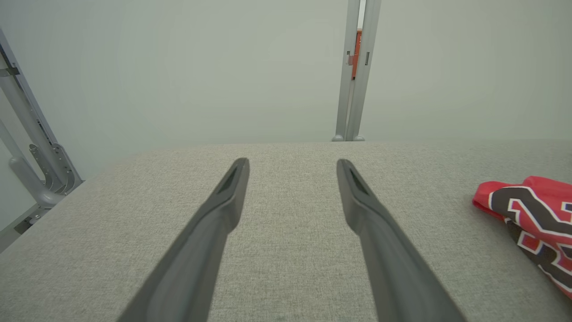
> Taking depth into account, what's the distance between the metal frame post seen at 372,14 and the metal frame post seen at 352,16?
4.9 cm
